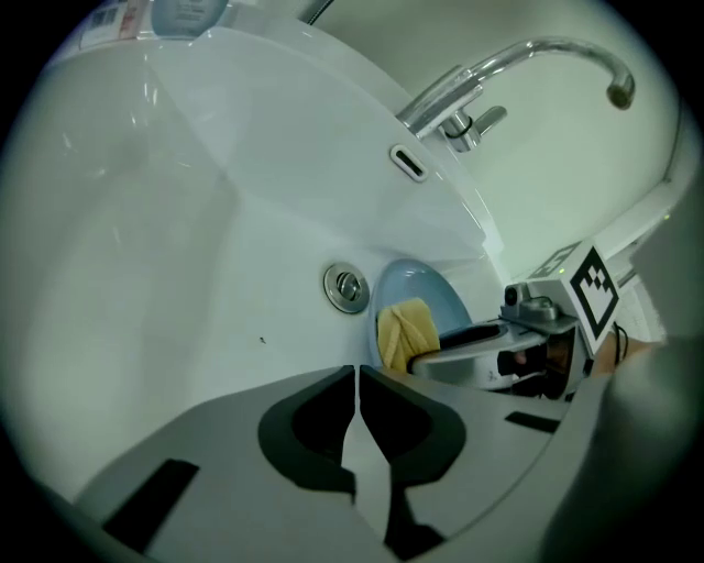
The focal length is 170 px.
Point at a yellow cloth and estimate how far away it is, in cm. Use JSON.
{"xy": [407, 333], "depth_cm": 13.1}
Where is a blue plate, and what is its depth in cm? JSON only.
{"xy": [441, 299], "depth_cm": 24.7}
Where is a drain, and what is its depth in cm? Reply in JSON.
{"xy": [345, 286], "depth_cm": 18.4}
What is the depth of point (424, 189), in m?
0.175
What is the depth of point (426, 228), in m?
0.220
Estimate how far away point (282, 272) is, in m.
0.141
